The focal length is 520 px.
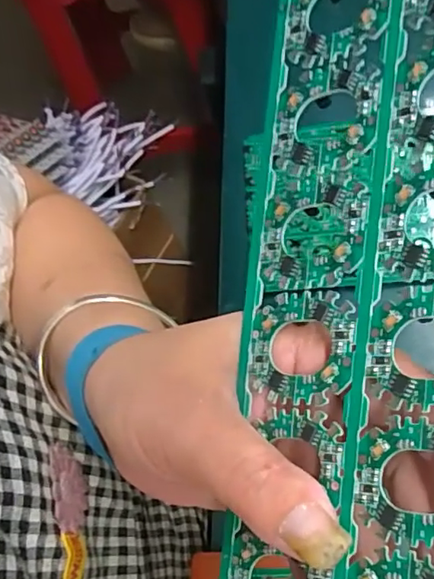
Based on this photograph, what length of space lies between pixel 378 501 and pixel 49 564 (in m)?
0.156

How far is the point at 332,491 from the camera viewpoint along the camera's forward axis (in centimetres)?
12.9

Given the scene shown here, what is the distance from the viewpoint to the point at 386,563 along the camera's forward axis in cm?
11.3

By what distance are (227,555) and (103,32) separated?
1487 mm

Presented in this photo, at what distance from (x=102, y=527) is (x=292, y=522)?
0.577 feet

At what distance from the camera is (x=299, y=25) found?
0.602 feet

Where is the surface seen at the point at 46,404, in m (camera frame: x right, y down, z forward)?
(-0.072, 0.055, 0.251)

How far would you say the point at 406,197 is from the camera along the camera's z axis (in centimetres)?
14.1

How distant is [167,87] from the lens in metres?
1.561

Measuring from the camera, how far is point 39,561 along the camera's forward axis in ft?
0.688

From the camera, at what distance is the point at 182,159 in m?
1.314

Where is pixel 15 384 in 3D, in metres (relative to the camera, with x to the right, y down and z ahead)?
(-0.079, 0.044, 0.238)

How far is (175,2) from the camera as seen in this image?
1.018 meters

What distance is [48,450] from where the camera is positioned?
236 millimetres

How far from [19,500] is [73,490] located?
1.59 inches

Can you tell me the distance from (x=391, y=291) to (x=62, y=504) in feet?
0.556

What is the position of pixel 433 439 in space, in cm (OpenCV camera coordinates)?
(5.2, 3.6, 11.5)
